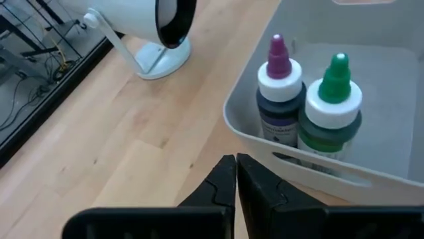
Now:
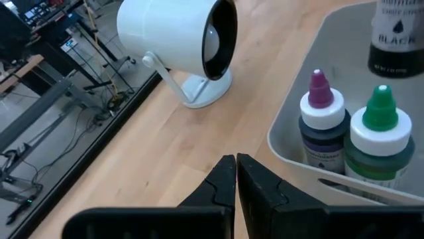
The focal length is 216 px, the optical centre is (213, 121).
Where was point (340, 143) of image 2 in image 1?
[295, 116]
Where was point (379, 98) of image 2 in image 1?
[337, 68]
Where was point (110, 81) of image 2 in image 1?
[55, 48]
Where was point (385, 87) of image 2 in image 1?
[342, 55]
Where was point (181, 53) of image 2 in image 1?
[130, 13]
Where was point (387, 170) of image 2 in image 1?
[336, 143]
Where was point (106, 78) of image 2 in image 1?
[51, 44]
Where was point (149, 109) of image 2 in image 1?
[98, 79]
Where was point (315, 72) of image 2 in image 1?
[274, 37]
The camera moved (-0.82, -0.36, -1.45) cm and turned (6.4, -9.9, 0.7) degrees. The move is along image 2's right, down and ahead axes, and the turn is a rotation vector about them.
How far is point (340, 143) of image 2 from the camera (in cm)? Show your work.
Match in image 1: (295, 116)
Lens distortion: small
With the camera's turn undone = (295, 116) rotated by (-6.4, 9.9, -0.7) degrees = (342, 140)
Disparity in y = 140 - 143 = -3 px, too small to triangulate
Estimated depth ~ 14.4 cm
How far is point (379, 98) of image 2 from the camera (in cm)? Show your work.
Match in image 1: (337, 68)
Lens distortion: small
With the camera's turn undone = (337, 68) rotated by (-6.4, 9.9, -0.7) degrees = (388, 86)
Disparity in y = 86 - 98 = -12 px
Pixels from centre = 86 - 121 = -35 px
Depth = (focal length * move down - pixels from centre * move ahead) / disparity = (216 * (-0.36) - (-35) * (-1.45)) / (-12) = (-77.76 - 50.75) / (-12) = -128.51 / (-12) = 10.7 cm
